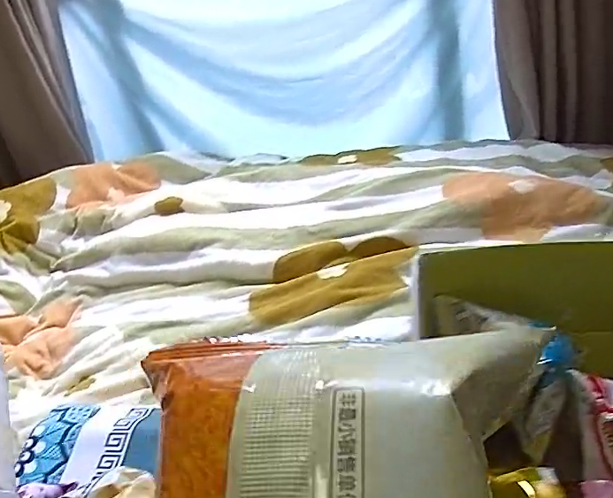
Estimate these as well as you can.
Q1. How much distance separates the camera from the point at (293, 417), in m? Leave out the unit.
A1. 0.083

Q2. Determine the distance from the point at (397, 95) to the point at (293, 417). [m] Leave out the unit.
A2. 1.555

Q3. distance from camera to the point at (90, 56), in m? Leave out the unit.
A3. 1.551

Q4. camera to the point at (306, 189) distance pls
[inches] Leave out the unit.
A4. 46.3

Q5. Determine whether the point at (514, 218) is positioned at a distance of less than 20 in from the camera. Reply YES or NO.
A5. NO

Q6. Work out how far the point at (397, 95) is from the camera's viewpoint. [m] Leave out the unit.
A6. 1.537

